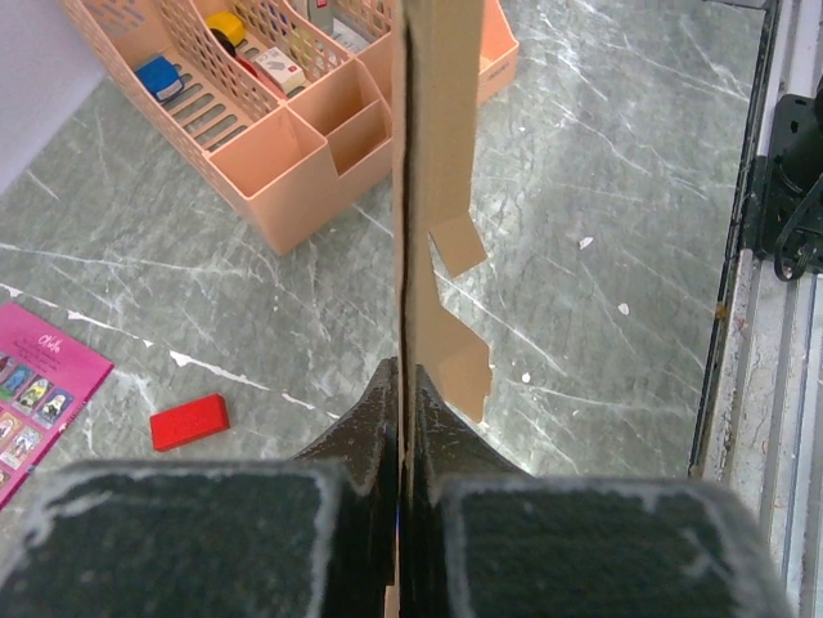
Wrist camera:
**Question:** Does the small red block at (198, 419) measure less than 18 millimetres in width? Write 1 for yes and 0 for no.
**Answer:** 0

**Question:** Please say which way the peach organizer at (275, 187) must be moved horizontally for it to be centred in this photo.
**Answer:** right

**Question:** From the peach organizer at (275, 187) to the small red block at (198, 419): what is the 3D move in camera-relative left/right, up/down and forward/back?
**Answer:** 61 millimetres to the left, 186 millimetres down and 4 millimetres back

